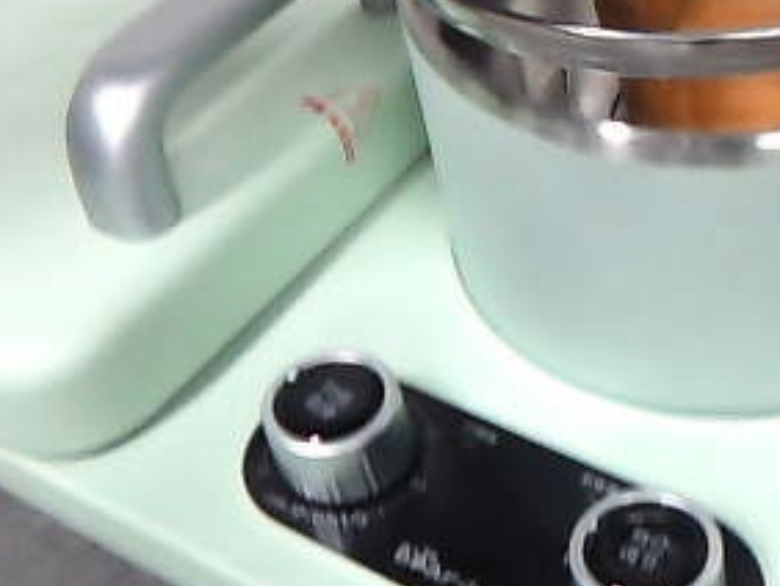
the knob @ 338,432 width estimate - 3 centimetres
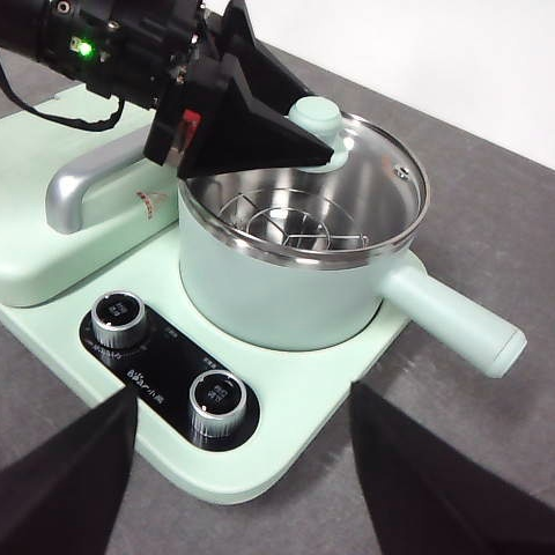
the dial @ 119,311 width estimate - 3 centimetres
